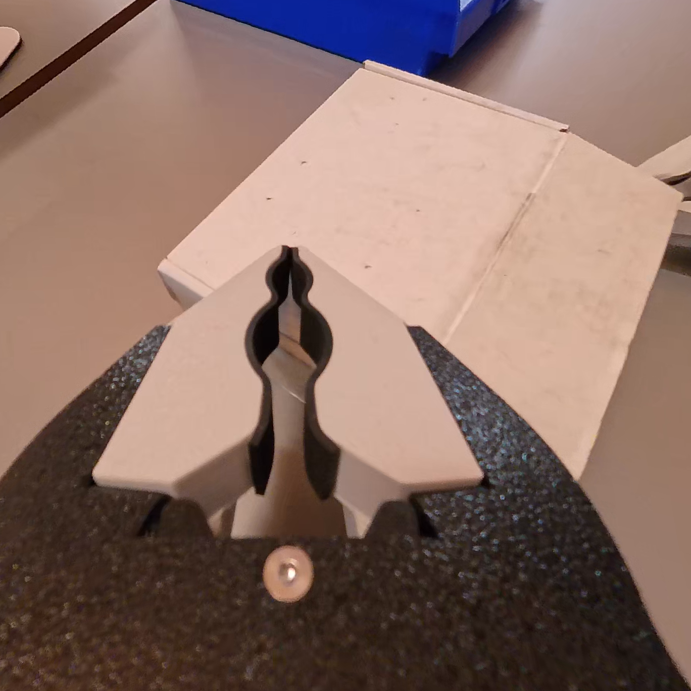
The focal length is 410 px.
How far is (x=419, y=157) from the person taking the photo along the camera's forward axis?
6.66 inches

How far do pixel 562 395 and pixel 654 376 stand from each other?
0.267 ft

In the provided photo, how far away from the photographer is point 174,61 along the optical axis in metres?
0.28

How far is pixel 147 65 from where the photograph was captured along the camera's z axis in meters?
0.28

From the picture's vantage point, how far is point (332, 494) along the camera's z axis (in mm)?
80

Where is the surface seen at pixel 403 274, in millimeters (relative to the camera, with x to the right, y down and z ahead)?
(19, -27, 148)

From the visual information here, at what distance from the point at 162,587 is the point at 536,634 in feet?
0.14

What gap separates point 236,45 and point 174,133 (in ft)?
0.36

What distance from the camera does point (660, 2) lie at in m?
0.32

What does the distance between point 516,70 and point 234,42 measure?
8.52 inches

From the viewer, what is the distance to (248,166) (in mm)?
239

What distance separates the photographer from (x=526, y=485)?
72 mm

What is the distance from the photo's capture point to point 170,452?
6.8 cm

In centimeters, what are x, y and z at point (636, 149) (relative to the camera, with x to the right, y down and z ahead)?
(16.7, -11.7, 25.2)

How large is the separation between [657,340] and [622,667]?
0.19 metres

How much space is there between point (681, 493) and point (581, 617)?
0.15 meters

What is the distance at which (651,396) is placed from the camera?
193 mm

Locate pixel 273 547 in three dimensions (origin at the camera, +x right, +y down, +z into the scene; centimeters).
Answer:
(-1.0, 2.6, 5.5)
